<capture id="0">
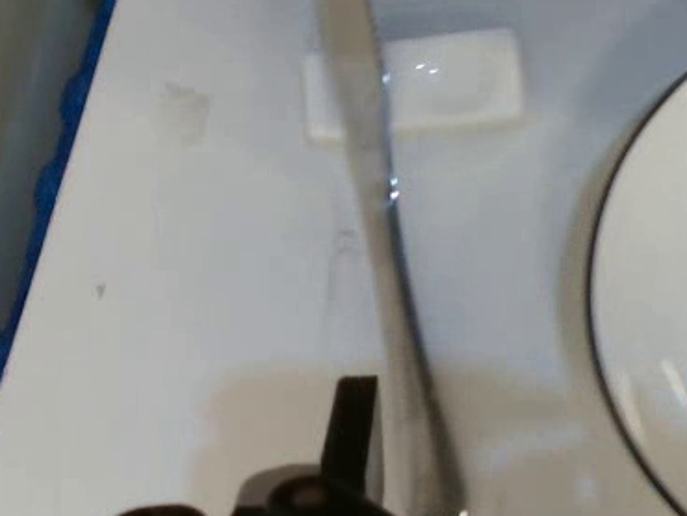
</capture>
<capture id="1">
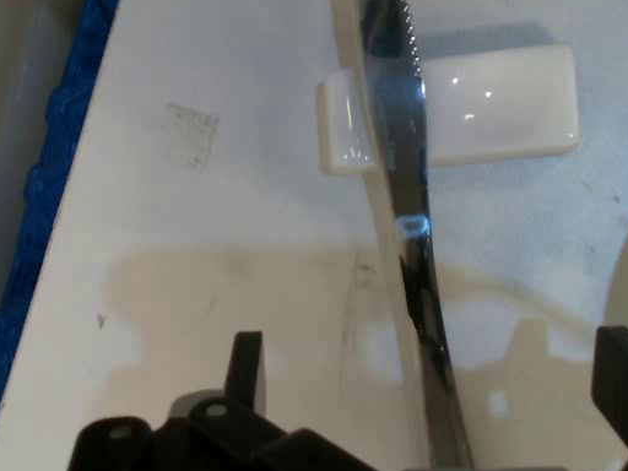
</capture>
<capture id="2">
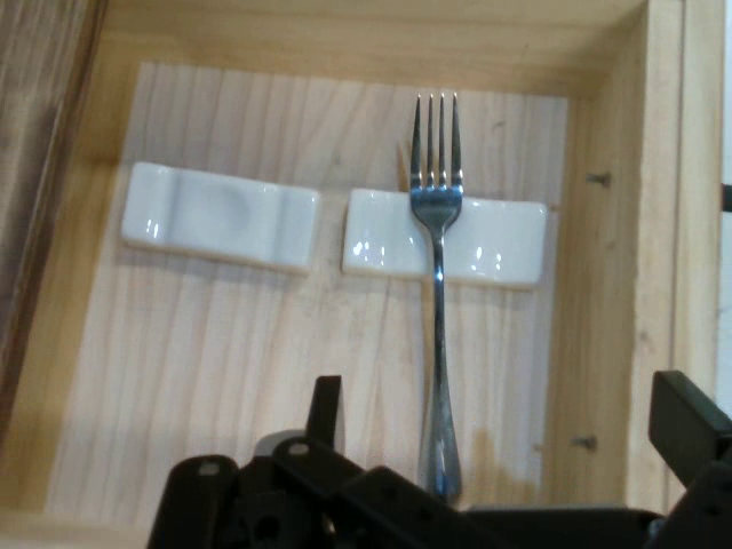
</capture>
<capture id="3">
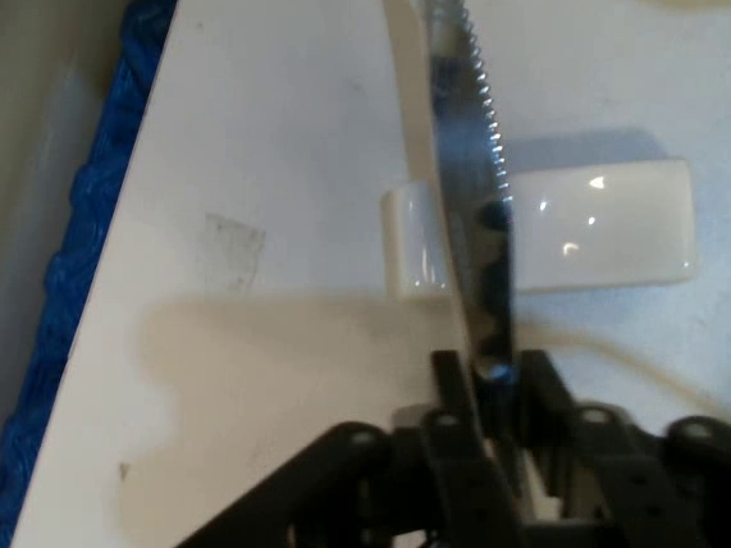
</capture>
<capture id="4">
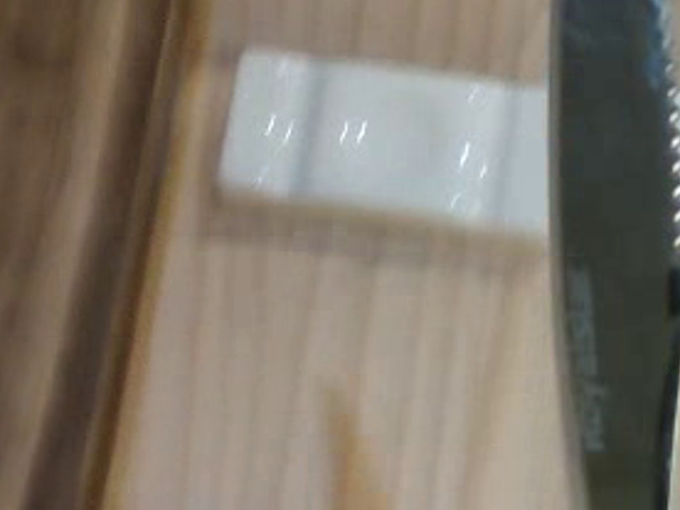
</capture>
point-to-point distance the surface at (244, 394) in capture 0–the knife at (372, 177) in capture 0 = 8.7 cm
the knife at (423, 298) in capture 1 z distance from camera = 23.8 cm
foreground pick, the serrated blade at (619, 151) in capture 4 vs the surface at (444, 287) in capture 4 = the serrated blade at (619, 151) in capture 4
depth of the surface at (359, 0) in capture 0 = 39.4 cm
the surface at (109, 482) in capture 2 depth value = 35.9 cm
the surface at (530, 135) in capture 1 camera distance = 22.1 cm
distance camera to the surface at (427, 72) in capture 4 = 44.9 cm
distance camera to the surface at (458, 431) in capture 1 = 23.3 cm
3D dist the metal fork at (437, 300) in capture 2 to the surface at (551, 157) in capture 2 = 10.5 cm
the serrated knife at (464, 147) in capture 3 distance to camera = 15.8 cm
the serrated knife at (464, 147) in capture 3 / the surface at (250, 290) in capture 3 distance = 9.0 cm
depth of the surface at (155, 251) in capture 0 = 40.6 cm
